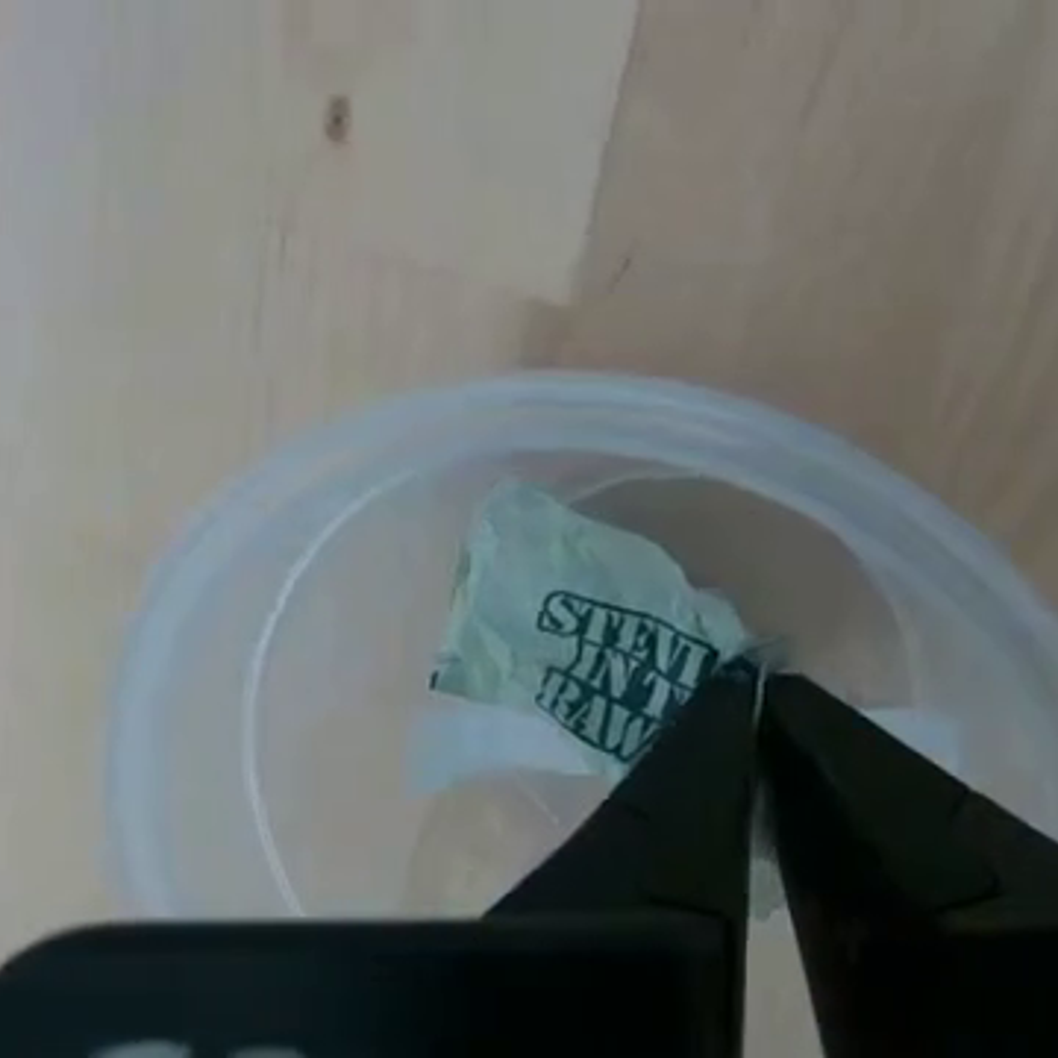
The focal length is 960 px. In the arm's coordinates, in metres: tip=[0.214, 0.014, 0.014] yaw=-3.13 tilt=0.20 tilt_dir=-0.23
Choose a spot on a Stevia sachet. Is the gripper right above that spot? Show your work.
Stevia sachet: pixel (565, 636)
Where the gripper would land: (769, 618)
Gap right in the picture ≈ -0.027 m
Gap up in the picture ≈ -0.001 m
Picture right, in the arm's axes = (cos(yaw), sin(yaw)) = (cos(-3.13), sin(-3.13)) = (-1.000, -0.012)
Picture up, in the arm's axes = (-sin(yaw), cos(yaw)) = (0.012, -1.000)
Move = gap right * picture right + gap up * picture up = -0.027 * (-1.000, -0.012) + (-0.001) * (0.012, -1.000) = (0.027, 0.001) m
Goal = tip + move = (0.214, 0.014) + (0.027, 0.001) = (0.241, 0.015) m
Length of the move = sqrt(0.027^2 + 0.001^2) = 0.027 m
Lined up (within 0.02 m)? 0.027 >= 0.02, so no
